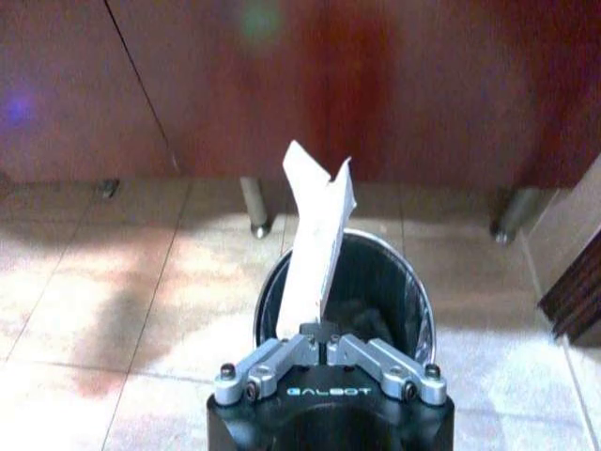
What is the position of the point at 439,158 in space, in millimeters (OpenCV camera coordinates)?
(243, -98, 538)

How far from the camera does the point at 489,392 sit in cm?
58.6

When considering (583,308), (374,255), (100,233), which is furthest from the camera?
(100,233)

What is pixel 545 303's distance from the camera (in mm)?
619

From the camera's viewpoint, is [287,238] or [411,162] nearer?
[411,162]

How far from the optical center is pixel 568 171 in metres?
0.52

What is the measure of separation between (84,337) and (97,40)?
530 mm

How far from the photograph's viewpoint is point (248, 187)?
0.73 metres

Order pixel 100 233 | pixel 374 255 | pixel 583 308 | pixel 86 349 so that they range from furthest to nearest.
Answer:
pixel 100 233 > pixel 86 349 > pixel 583 308 > pixel 374 255

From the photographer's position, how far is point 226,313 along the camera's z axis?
72.5 centimetres

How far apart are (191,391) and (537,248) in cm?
78.3

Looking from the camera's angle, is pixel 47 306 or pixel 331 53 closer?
pixel 331 53

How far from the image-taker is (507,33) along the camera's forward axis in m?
0.39

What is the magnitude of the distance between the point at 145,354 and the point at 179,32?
0.53 m

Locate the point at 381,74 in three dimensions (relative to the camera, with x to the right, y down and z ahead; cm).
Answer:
(11.8, -17.5, 44.9)

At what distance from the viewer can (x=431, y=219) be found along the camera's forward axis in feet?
2.57

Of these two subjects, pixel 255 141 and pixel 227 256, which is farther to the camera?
pixel 227 256

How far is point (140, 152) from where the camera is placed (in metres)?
0.61

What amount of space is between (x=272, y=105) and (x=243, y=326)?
1.271 feet

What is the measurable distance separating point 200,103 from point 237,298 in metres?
0.36

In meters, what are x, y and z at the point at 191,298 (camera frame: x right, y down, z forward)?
(-0.275, 0.123, 0.753)

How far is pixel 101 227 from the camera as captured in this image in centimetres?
88.0

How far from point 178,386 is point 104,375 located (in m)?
0.18
